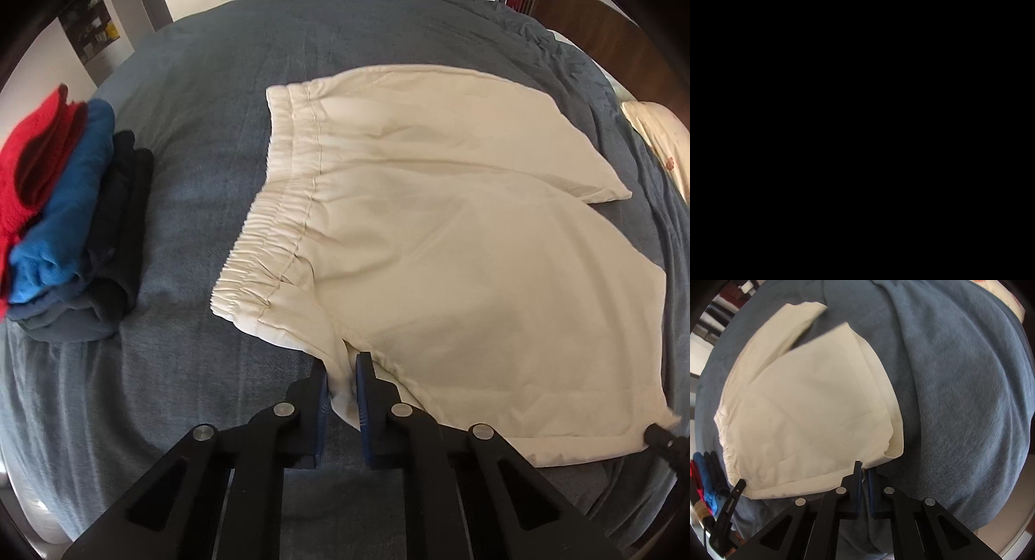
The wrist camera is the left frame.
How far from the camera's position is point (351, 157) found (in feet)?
0.57

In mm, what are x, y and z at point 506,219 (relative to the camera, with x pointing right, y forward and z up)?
(103, 142, 47)

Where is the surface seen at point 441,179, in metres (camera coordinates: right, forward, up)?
(0.065, 0.157, 0.076)

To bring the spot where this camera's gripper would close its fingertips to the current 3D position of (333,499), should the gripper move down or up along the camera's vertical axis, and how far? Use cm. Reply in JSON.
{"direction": "down", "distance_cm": 8.3}

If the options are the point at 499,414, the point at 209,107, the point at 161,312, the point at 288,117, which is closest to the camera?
the point at 499,414

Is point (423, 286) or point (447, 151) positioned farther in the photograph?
point (447, 151)

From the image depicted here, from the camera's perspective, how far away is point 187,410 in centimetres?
13.3

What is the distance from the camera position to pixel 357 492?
0.12 meters

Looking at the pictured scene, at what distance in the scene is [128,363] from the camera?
141mm

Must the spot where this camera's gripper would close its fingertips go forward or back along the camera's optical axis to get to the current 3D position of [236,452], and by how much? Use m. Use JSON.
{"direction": "back", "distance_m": 0.069}

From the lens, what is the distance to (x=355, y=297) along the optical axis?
14.1 centimetres

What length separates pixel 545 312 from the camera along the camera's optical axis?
0.422 feet

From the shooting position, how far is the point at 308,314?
5.33 inches

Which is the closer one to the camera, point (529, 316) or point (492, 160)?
point (529, 316)

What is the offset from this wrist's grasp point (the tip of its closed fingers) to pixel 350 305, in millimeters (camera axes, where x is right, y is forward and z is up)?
(4, 9, 28)

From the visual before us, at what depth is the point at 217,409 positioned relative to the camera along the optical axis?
13.4 centimetres

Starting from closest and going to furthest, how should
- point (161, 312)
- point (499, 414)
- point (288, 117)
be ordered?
point (499, 414) < point (161, 312) < point (288, 117)

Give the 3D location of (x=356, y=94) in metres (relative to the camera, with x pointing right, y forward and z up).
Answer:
(0.012, 0.201, 0.189)

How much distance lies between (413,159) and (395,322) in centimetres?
11.8

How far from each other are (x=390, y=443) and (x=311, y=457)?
0.075ft

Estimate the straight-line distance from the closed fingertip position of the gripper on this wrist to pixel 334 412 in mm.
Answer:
28

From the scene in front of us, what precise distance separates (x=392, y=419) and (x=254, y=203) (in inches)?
5.97

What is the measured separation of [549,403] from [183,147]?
0.37 meters

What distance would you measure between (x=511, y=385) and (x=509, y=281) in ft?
0.20

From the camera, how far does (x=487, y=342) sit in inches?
4.94

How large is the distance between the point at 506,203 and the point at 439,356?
11.2 cm
